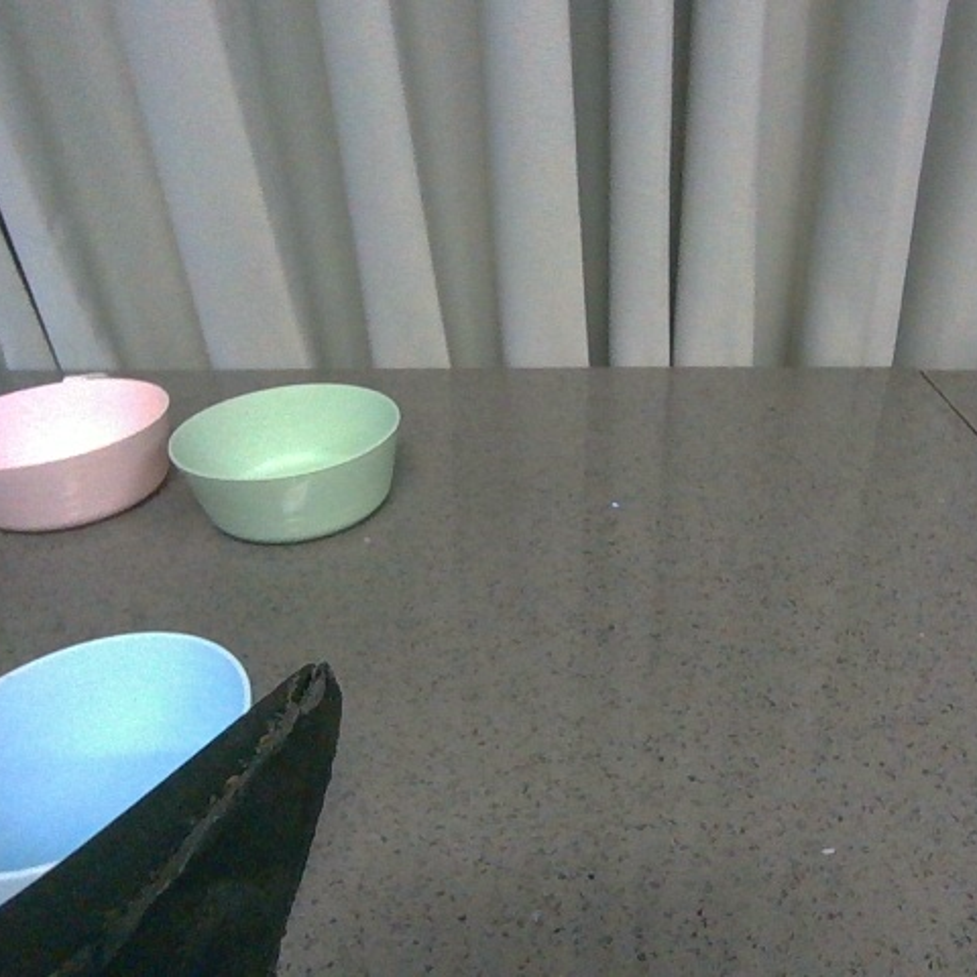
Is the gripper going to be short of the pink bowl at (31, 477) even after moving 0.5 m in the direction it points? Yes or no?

no

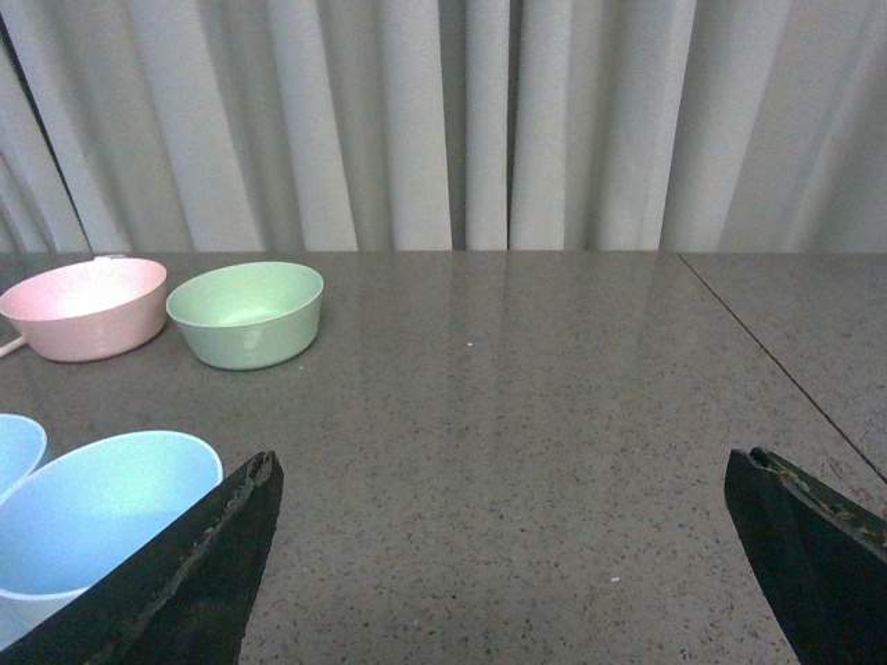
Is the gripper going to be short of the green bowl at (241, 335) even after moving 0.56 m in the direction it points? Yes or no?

no

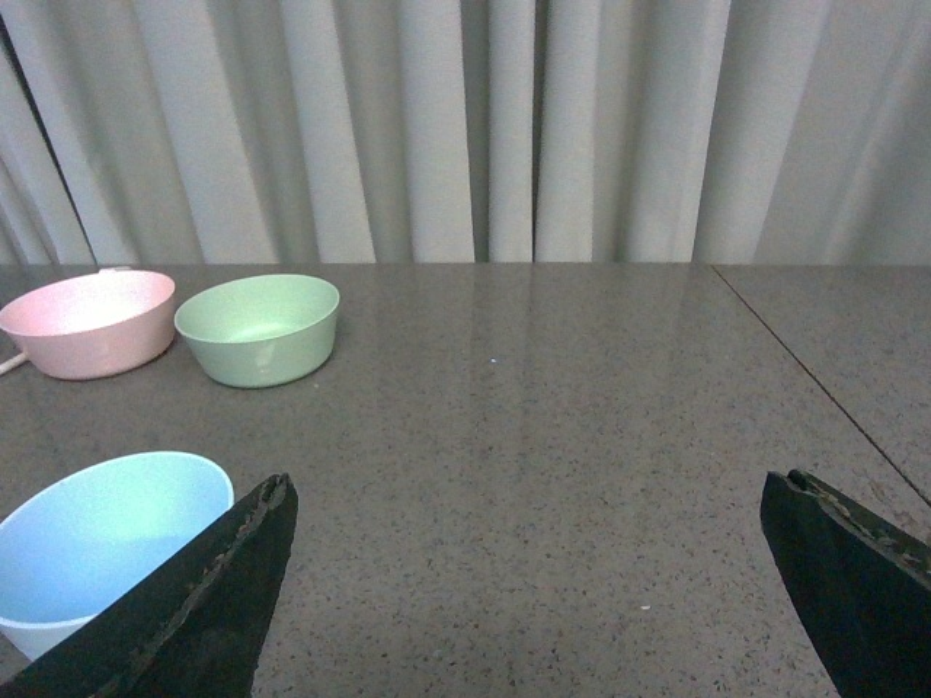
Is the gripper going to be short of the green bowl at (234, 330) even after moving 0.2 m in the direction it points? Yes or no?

yes

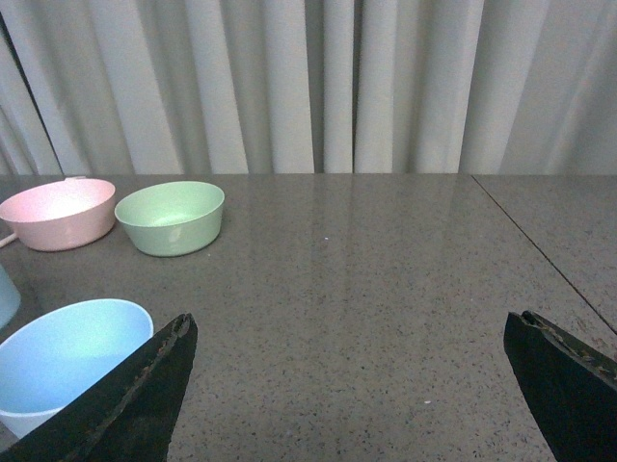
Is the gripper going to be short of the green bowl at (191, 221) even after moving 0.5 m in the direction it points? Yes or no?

no

